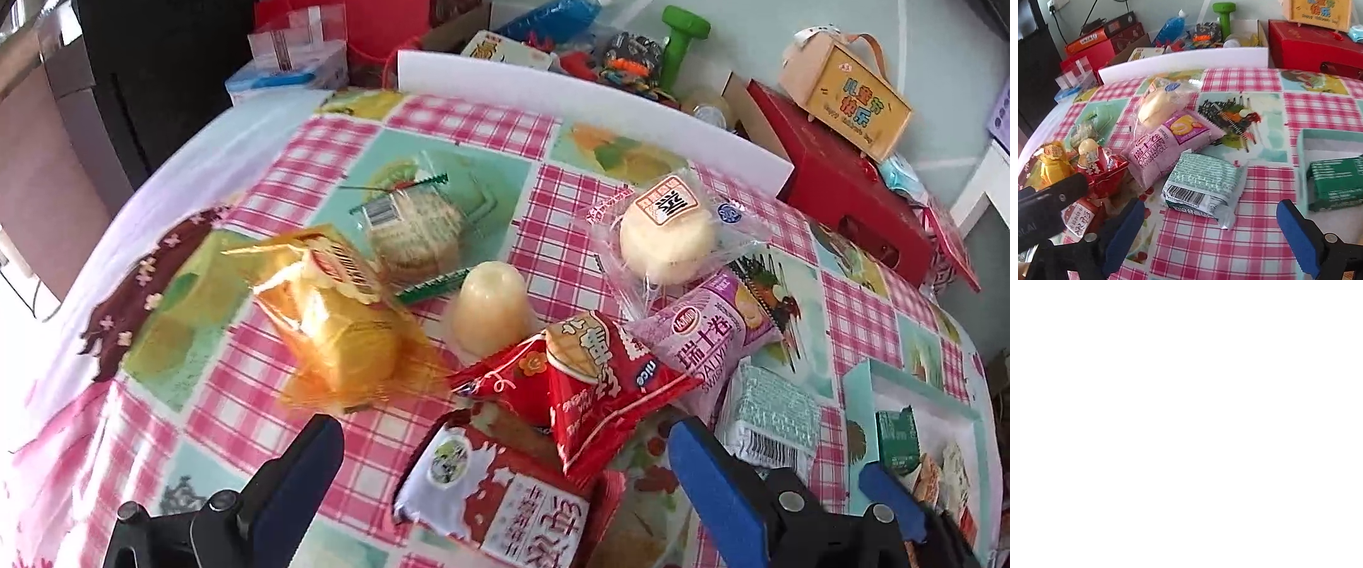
Input: Let me check the distance from the blue bottle at (1170,25) to the pale green wafer packet at (1202,185).
Output: approx. 54.9 cm
Input: nearer the camera? the white foam board at (1182,61) or the pale green wafer packet at (1202,185)
Output: the pale green wafer packet
Input: Length of the straight line joining the dark green packet at (1339,182) and the green dumbbell at (1223,13)?
Output: approx. 56.0 cm
Input: Compute the norm of the vector from the point at (1240,211) to the white foam board at (1182,61).
Output: approx. 30.8 cm
